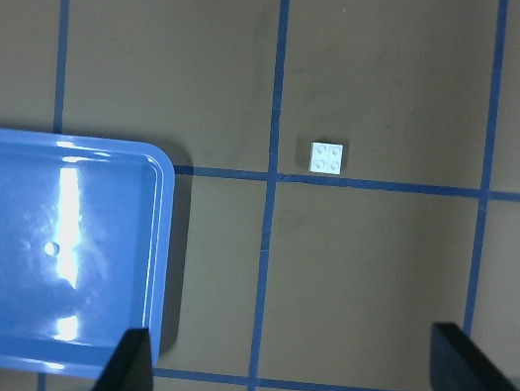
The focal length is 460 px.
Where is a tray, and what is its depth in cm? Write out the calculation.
Location: (52, 222)
Edge pixels: (35, 370), (56, 134)
Size in pixels = √((56 - 35)² + (370 - 134)²) = 237 px
Actual size ≈ 26.2 cm
Depth = focal length · actual size / size in pixels = 460 · 26.2 / 237 = 50.9 cm
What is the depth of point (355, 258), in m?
0.52
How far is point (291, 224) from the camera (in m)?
0.52
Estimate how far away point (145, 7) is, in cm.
50.8
